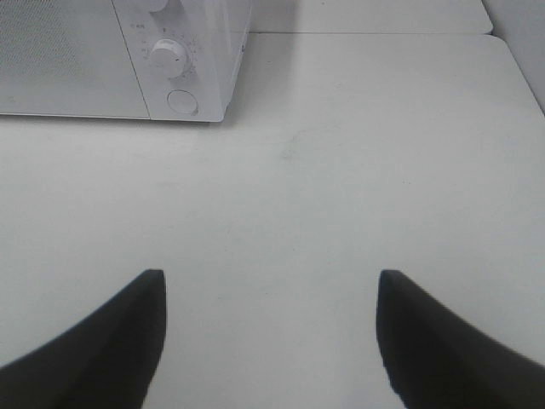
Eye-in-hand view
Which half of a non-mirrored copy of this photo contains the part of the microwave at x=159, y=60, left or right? left
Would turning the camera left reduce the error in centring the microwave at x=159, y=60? yes
